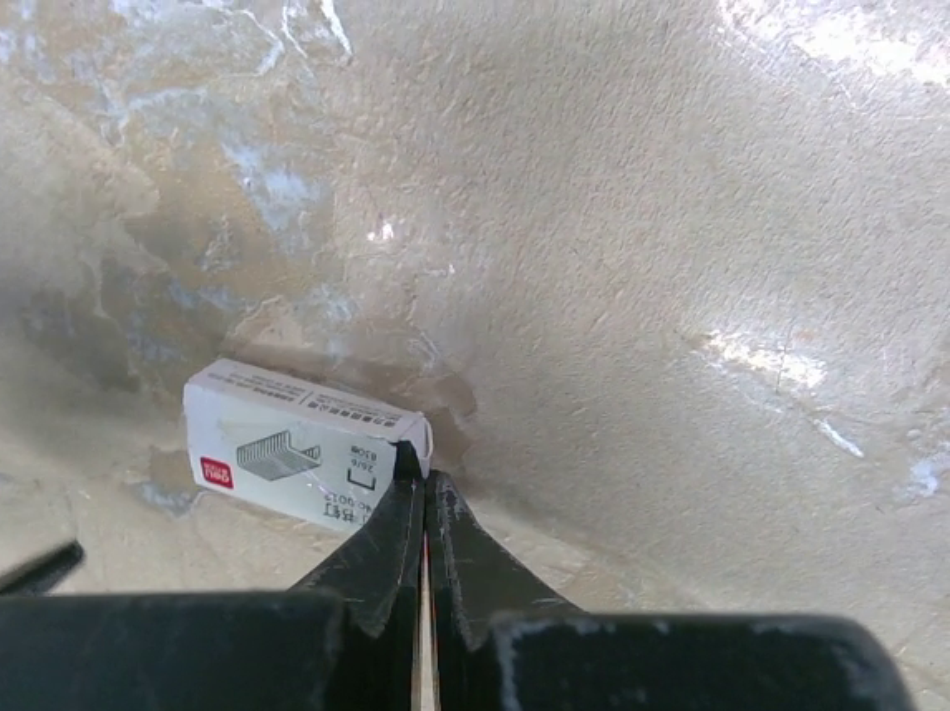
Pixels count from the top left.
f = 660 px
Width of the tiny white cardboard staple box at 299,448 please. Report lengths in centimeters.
3 cm.
